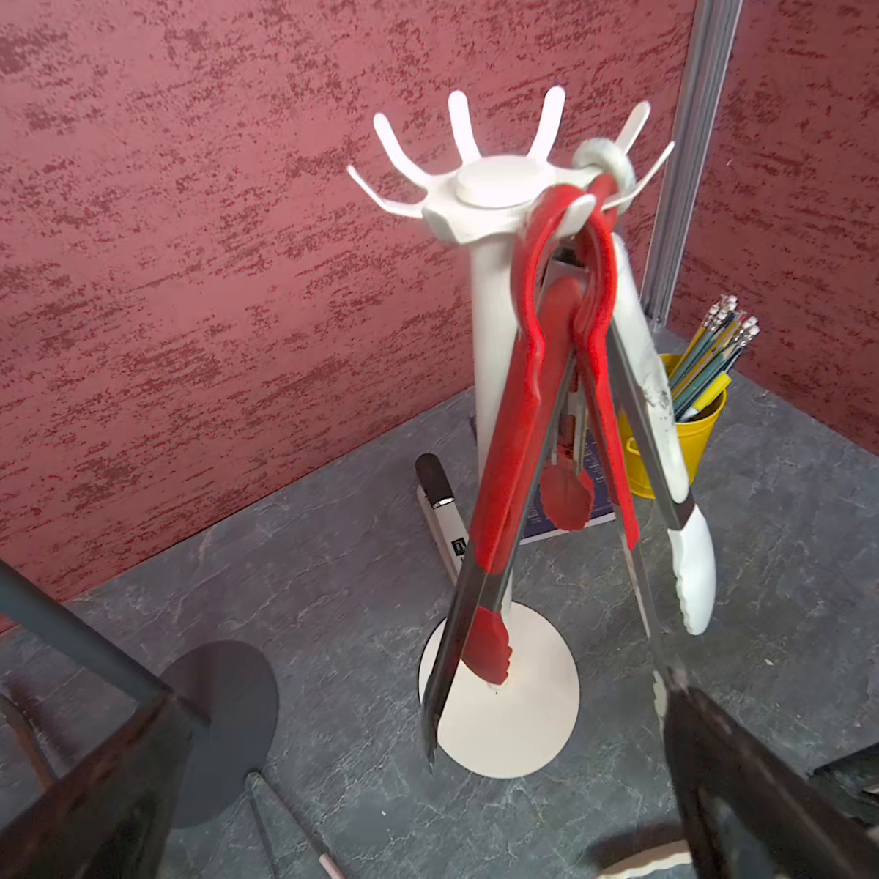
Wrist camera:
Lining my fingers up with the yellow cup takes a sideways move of 254 mm right.
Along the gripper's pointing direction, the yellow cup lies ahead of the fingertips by 353 mm.
